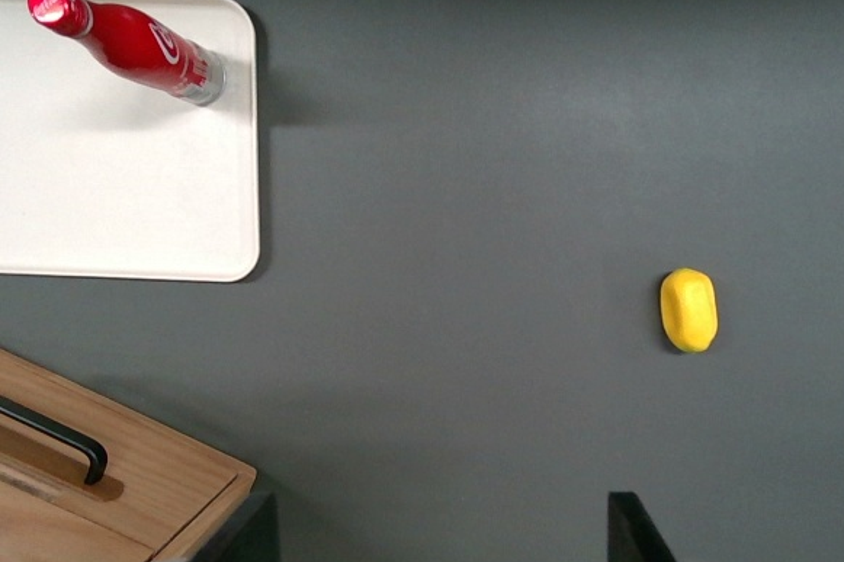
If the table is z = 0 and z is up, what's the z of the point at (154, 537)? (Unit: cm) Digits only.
15.6

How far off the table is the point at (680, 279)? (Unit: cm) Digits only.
3.3

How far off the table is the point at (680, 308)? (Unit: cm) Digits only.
4.1

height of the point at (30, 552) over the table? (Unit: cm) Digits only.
20.8

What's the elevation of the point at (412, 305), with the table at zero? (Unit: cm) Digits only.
0.0

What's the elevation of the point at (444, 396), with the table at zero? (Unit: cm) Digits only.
0.0

